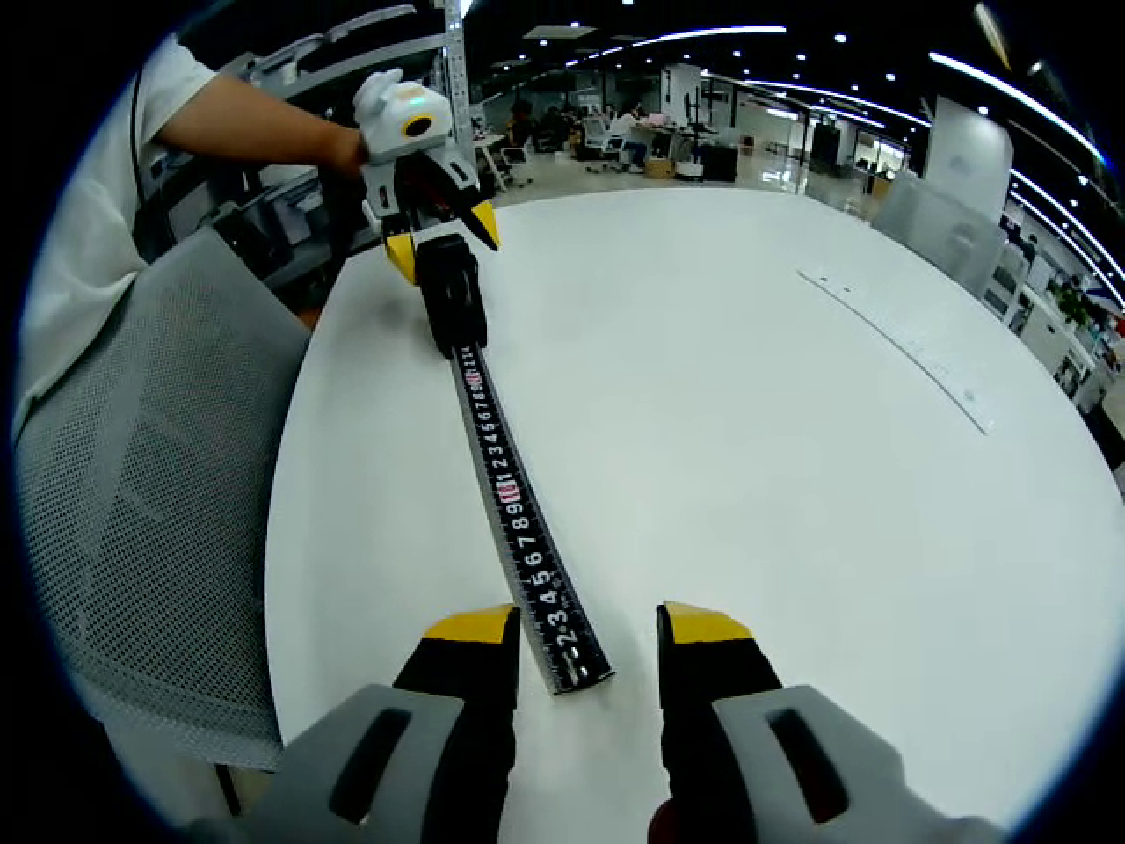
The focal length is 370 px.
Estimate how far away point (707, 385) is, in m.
0.249
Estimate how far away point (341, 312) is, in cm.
37.5
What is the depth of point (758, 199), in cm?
66.3
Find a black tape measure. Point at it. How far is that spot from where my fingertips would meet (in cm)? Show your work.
Where the fingertips would meet: pixel (589, 602), depth ≈ 12.5 cm
Black tape measure: pixel (575, 660), depth ≈ 12.7 cm
Ahead = object depth − fingertip depth = 12.7 − 12.5 = 0.2 cm
Right of the fingertips ≈ -0.5 cm
Down from the fingertips ≈ 2.8 cm
Total distance = √(ahead² + right² + down²) = √(0.2² + (-0.5)² + 2.8²) = 2.9 cm
